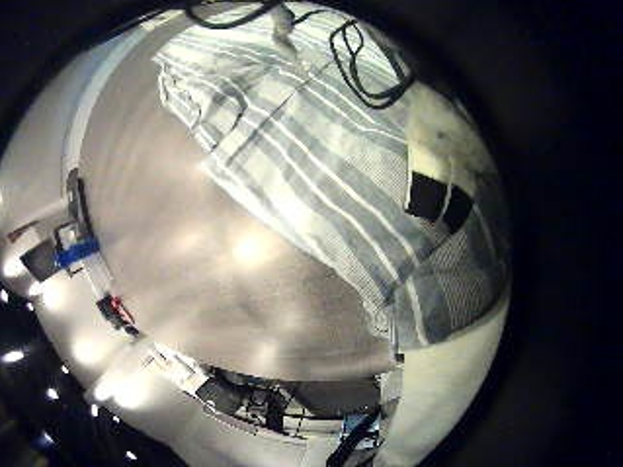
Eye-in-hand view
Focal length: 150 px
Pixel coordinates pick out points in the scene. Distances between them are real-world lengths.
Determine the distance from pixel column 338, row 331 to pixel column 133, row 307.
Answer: 74.2 cm
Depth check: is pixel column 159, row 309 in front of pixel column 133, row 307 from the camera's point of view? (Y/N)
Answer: Y
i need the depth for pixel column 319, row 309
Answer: 16.1 cm
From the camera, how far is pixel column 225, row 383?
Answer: 67.0 cm
